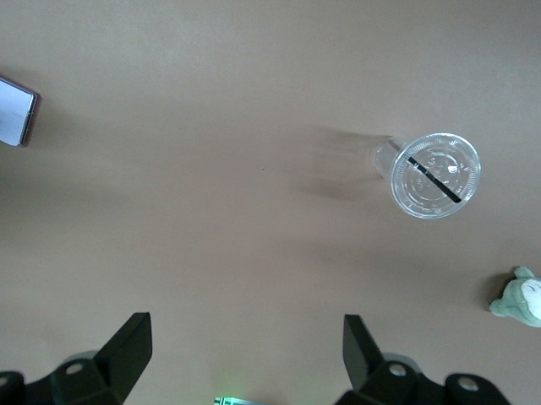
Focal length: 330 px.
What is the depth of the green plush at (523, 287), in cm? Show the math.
True size ≈ 8.4 cm
Edge pixels: (514, 318), (529, 270)
Apparent size = √((529 − 514)² + (318 − 270)²) = 50 px
Distance from the camera = focal length × true size ÷ apparent size = 330 × 8.4 ÷ 50 = 55.4 cm
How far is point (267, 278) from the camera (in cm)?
56.2
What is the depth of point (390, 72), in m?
0.461
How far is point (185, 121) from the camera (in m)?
0.483
